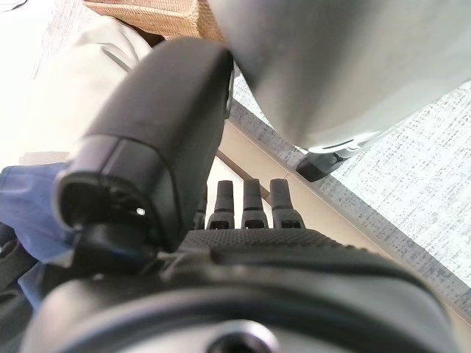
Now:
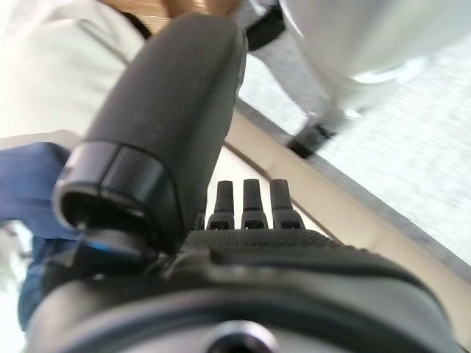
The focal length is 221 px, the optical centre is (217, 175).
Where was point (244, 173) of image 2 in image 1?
hidden
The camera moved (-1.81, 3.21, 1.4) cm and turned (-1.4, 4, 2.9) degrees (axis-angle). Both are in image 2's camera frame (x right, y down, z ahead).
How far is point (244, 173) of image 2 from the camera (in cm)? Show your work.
Same point in image 1: hidden, so can't triangulate
Depth by eye ≈ 38.9 cm
